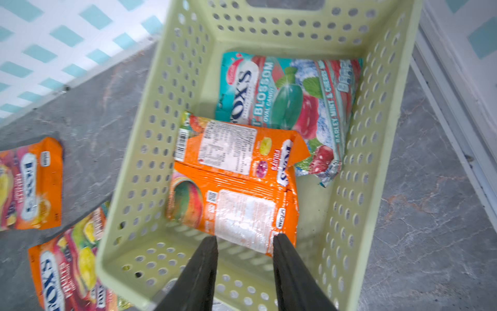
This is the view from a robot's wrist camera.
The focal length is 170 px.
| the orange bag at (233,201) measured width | 14.7 centimetres. |
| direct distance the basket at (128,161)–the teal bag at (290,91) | 18.0 centimetres. |
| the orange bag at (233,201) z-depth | 19.2 centimetres. |
